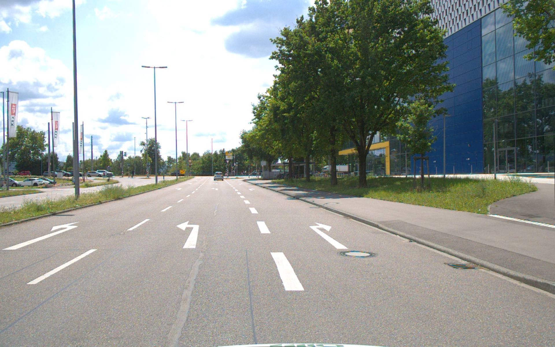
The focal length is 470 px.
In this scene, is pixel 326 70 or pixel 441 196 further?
pixel 326 70

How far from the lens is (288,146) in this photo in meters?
53.5

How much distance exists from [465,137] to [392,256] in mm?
45441

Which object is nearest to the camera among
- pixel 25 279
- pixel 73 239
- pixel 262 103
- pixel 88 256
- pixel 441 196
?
pixel 25 279

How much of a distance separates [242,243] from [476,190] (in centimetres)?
1337

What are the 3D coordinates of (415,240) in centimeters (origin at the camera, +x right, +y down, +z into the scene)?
(314, 155, 1095)

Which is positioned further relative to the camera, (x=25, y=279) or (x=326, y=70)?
(x=326, y=70)

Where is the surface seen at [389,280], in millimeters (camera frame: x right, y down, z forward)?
(1566, 1527, 6780)

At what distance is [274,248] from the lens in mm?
9667

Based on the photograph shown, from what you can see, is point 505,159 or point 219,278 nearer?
point 219,278

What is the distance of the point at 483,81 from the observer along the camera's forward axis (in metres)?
47.8

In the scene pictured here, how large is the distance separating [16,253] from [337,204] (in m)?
15.4

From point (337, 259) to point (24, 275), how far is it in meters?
5.05

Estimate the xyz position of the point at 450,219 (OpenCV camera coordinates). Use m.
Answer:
(5.00, 1.39, 13.85)

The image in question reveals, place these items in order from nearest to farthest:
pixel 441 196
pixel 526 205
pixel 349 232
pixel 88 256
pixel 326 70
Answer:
pixel 88 256
pixel 349 232
pixel 526 205
pixel 441 196
pixel 326 70

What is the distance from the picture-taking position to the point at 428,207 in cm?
1770

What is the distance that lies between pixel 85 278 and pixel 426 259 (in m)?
5.80

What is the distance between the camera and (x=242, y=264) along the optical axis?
793 centimetres

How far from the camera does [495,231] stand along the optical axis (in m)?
11.2

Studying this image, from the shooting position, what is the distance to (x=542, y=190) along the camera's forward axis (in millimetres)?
21968

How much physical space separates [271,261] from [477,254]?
12.6 ft

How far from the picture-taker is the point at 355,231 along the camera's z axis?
42.4 feet

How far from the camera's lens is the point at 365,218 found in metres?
15.7
